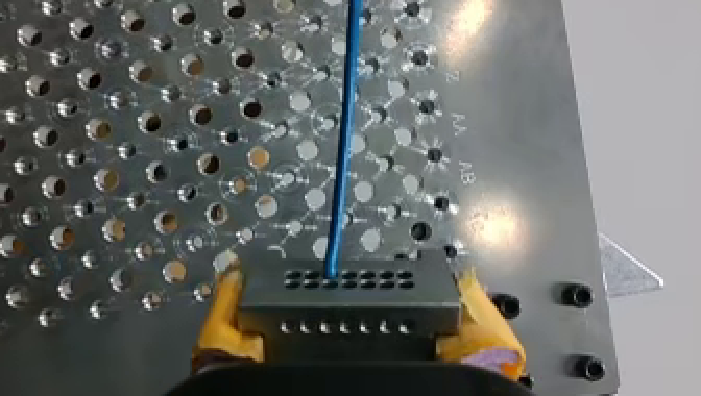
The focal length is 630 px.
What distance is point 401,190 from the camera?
25.6cm

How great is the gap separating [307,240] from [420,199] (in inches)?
1.92

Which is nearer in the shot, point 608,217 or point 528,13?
point 528,13

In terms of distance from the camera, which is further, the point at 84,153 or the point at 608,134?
the point at 608,134

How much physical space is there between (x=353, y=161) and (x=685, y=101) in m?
0.159

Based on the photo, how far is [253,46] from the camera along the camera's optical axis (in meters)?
0.251

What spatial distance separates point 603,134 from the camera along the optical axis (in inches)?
11.29

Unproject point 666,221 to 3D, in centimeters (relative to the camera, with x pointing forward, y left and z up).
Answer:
(28.8, -14.3, -1.1)

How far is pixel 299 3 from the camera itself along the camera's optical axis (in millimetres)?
253

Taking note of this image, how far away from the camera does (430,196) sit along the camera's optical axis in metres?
0.257

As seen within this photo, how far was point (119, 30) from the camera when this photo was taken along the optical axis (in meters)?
0.247

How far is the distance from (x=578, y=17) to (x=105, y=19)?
20.3 centimetres

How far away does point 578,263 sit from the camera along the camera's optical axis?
0.857 feet

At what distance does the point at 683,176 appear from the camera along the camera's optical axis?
0.953 feet

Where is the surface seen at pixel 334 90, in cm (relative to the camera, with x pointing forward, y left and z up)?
(25.4, 0.6, 4.3)

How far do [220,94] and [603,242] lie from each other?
6.97 inches

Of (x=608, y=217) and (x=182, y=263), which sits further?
(x=608, y=217)

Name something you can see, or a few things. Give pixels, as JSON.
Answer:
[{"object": "connector", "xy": [351, 301]}]
